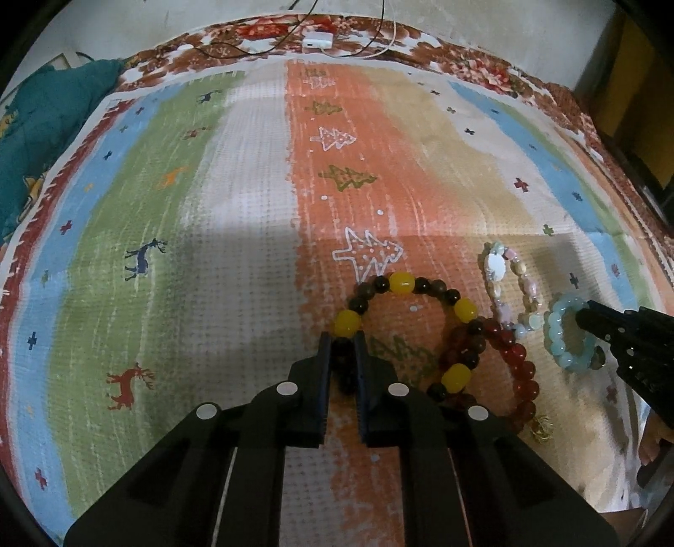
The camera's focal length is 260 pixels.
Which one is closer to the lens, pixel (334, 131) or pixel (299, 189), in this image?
pixel (299, 189)
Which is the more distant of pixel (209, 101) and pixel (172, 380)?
pixel (209, 101)
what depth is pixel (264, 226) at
15.0 cm
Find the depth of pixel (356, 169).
18.9 cm
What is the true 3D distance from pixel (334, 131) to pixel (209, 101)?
18.5 cm
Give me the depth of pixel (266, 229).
14.9 cm
